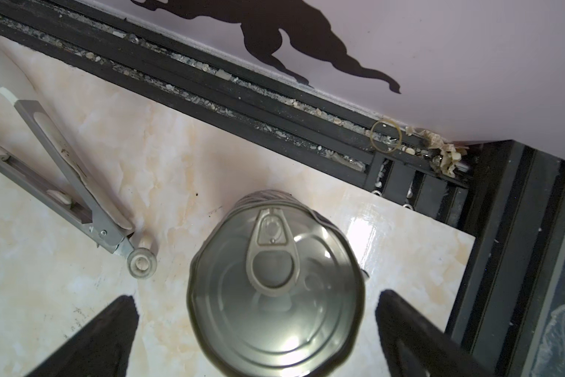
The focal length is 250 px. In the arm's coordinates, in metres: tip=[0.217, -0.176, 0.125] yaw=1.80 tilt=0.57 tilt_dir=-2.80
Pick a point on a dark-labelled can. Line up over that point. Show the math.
Dark-labelled can: pixel (275, 309)
Going straight down, the gripper lands at: (254, 292)
Gap right in the image: about 0.009 m
Gap up in the image: about -0.007 m
Image right, in the arm's axes = (cos(yaw), sin(yaw)) = (cos(1.80), sin(1.80)) = (-0.227, 0.974)
Image up, in the arm's axes = (-sin(yaw), cos(yaw)) = (-0.974, -0.227)
Move = gap right * image right + gap up * image up = 0.009 * (-0.227, 0.974) + (-0.007) * (-0.974, -0.227) = (0.005, 0.010) m
New position = tip + move = (0.217, -0.176) + (0.005, 0.010) = (0.222, -0.166) m
Length of the move = sqrt(0.005^2 + 0.010^2) = 0.011 m
Lined up to begin with (within 0.02 m)? 0.011 < 0.02, so yes
